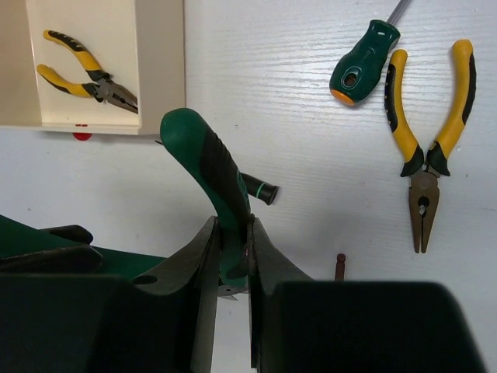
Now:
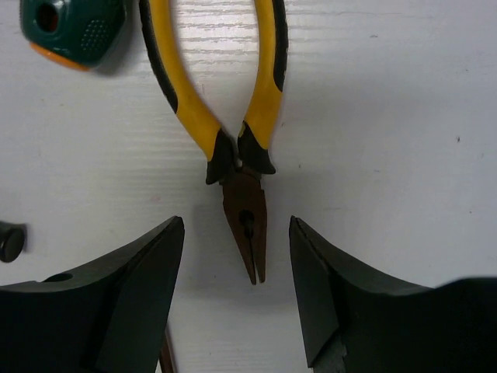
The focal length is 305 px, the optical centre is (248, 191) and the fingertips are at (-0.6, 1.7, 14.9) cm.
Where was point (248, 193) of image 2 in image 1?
[428, 186]
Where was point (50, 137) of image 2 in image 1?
[310, 139]
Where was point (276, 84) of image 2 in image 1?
[463, 120]
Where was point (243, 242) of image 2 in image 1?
[417, 218]
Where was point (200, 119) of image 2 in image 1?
[408, 137]
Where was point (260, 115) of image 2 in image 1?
[449, 138]
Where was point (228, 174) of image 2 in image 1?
[417, 172]
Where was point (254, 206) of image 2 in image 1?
[430, 195]
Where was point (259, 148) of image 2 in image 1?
[443, 158]
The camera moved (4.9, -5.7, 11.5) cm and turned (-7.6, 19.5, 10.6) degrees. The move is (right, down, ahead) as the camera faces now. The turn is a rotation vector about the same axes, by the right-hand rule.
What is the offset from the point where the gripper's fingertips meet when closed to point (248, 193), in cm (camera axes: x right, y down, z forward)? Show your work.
Same point in image 1: (428, 186)
Lens distortion: small
Without the rotation = (428, 186) rotated by (7.6, -19.5, -10.6) degrees = (303, 127)
Disparity in y = 127 - 193 = -66 px
Pixels from centre = 127 - 191 = -64 px
Depth = (focal length * move down - pixels from centre * move ahead) / disparity = (305 * (-5.7) - (-64) * 11.5) / (-66) = (-1738.5 - (-736)) / (-66) = -1002.5 / (-66) = 15.2 cm
Right of the camera = (x - centre x) * depth / focal length = (248 - 248) * 15.2 / 305 = 0.0 cm
Down from the camera = (y - centre y) * depth / focal length = (193 - 191) * 15.2 / 305 = 0.1 cm
Offset = (right, down, depth) - fingertips = (0.0, 0.1, 15.2) - (-0.6, 1.7, 14.9) = (0.6, -1.6, 0.3) cm
Would closing now pinch that exact spot? maybe
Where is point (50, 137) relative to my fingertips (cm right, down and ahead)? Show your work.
Same point in image 1: (310, 139)
Lens distortion: small
Without the rotation = (310, 139) rotated by (7.6, -19.5, -10.6) degrees = (191, 95)
Disparity in x = 191 - 50 = 141 px
Pixels from centre = 191 - 248 = -57 px
Depth = (focal length * move right - pixels from centre * move ahead) / disparity = (305 * 4.9 - (-57) * 11.5) / 141 = (1494.5 - (-655.5)) / 141 = 2150 / 141 = 15.2 cm
Right of the camera = (x - centre x) * depth / focal length = (50 - 248) * 15.2 / 305 = -9.9 cm
Down from the camera = (y - centre y) * depth / focal length = (137 - 191) * 15.2 / 305 = -2.7 cm
Offset = (right, down, depth) - fingertips = (-9.9, -2.7, 15.2) - (-0.6, 1.7, 14.9) = (-9.3, -4.4, 0.3) cm
Would closing now pinch that exact spot? no
